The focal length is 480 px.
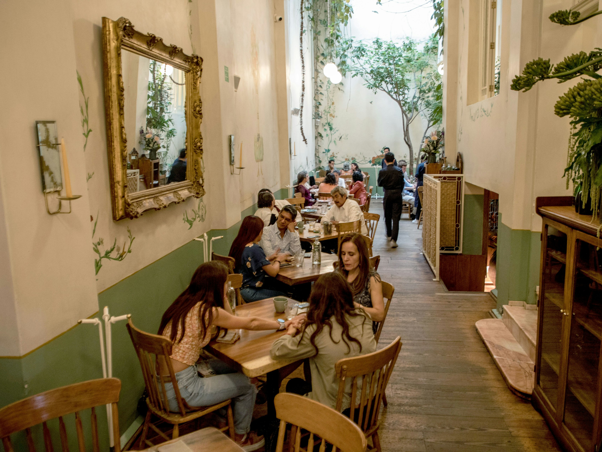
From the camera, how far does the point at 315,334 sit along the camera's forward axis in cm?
248

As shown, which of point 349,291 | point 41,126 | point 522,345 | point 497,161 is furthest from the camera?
point 497,161

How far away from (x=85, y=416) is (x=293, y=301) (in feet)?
5.02

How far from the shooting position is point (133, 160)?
10.2 ft

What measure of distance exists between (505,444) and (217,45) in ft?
13.4

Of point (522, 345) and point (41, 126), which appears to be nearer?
point (41, 126)

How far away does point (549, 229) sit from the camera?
10.0ft

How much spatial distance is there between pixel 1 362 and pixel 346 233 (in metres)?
4.35

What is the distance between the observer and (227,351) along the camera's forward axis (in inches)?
106

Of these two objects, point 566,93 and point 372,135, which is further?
point 372,135

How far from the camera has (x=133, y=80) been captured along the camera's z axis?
3.08 metres

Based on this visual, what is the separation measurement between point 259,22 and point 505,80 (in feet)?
12.5

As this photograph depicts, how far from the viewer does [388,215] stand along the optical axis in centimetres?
945

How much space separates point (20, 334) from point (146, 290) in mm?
1421

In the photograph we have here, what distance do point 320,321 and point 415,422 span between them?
1403 millimetres

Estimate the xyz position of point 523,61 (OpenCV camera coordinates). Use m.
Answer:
(2.13, -1.57, 4.54)

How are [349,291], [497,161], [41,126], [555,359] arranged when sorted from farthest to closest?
1. [497,161]
2. [555,359]
3. [349,291]
4. [41,126]

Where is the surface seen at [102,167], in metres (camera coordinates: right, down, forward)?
(-1.17, -0.35, 2.84)

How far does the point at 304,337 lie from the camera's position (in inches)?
97.9

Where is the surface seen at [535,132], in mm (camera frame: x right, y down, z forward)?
(2242, -888, 4537)

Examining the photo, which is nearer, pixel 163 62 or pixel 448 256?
pixel 163 62

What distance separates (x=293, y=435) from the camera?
188cm

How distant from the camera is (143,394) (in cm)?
336
